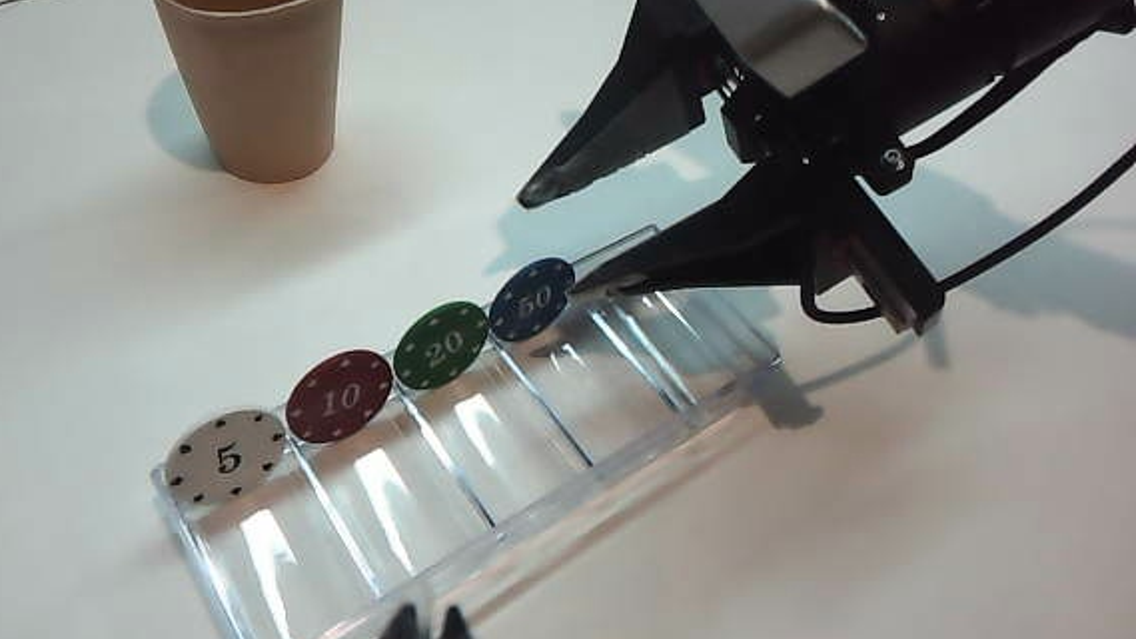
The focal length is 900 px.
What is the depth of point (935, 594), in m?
0.306
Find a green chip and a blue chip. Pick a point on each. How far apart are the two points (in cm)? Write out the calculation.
Green chip: pixel (446, 338), depth ≈ 31.6 cm
Blue chip: pixel (530, 298), depth ≈ 33.2 cm
Difference in the image plane ≈ 3.3 cm
Depth difference = 33.2 − 31.6 = 1.6 cm
Total distance = √(difference in the image plane² + depth difference²) = √(3.3² + 1.6²) = 3.7 cm
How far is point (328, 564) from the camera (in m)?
0.288
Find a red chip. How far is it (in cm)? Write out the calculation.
Pixel: (344, 388)
Edges: (298, 436), (379, 356)
Span in pixels = √((379 − 298)² + (436 − 356)²) = 114 px
Physical span ≈ 3.7 cm
Depth = focal length × physical span ÷ span in pixels = 900 × 3.7 ÷ 114 = 29.2 cm
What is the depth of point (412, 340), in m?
0.305
